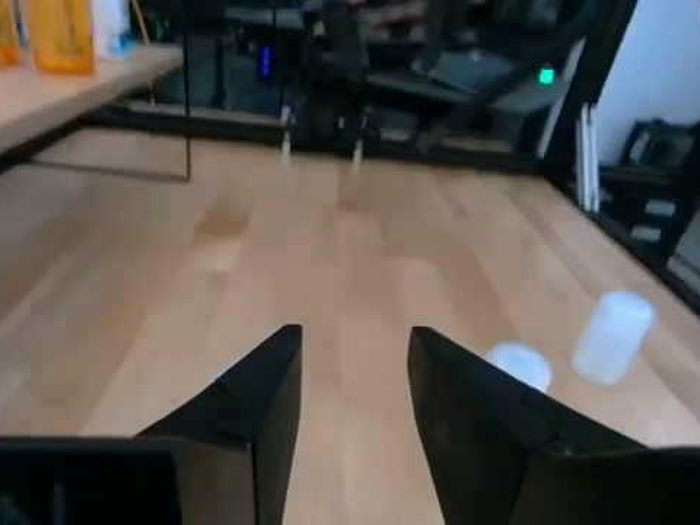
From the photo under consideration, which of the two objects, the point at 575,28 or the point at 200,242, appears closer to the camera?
the point at 200,242

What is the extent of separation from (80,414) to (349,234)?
305 millimetres

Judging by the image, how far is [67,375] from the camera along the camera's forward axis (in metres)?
0.271

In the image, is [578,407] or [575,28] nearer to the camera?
[578,407]

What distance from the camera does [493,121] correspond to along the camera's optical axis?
0.882m

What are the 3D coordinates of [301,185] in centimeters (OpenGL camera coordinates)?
(-6.2, 9.6, -59.2)

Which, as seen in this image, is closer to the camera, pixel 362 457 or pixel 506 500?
pixel 506 500

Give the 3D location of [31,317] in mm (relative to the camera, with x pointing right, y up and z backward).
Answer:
(-221, -38, -309)

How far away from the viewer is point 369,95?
0.967 meters

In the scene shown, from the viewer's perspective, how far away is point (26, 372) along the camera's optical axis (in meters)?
0.267

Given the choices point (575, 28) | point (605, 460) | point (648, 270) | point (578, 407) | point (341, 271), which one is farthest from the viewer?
point (575, 28)

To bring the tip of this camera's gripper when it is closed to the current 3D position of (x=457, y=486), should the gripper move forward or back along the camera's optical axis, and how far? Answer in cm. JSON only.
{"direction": "back", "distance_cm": 3.1}

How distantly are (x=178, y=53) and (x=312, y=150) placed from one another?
275 millimetres

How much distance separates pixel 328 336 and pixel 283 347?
0.255m

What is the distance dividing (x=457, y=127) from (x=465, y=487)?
681mm

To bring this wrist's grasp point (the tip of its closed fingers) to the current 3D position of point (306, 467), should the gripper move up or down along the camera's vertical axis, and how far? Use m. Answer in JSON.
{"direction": "down", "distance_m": 0.087}

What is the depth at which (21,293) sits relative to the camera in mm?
328

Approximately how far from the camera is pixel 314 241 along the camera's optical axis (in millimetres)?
466

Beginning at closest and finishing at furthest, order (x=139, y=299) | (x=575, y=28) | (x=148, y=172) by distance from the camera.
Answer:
(x=139, y=299) < (x=148, y=172) < (x=575, y=28)

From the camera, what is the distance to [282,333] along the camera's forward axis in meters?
0.101

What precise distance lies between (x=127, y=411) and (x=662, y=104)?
291.4 cm

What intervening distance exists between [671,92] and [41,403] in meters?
2.938

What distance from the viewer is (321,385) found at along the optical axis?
0.299 meters

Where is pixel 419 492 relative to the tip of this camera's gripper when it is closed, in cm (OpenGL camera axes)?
(3.3, -9.8, -13.4)

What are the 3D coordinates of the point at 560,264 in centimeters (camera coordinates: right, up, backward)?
(21.3, -0.2, -49.7)

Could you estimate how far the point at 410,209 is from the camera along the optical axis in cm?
57.3

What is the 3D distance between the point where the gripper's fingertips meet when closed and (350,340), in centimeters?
23.6
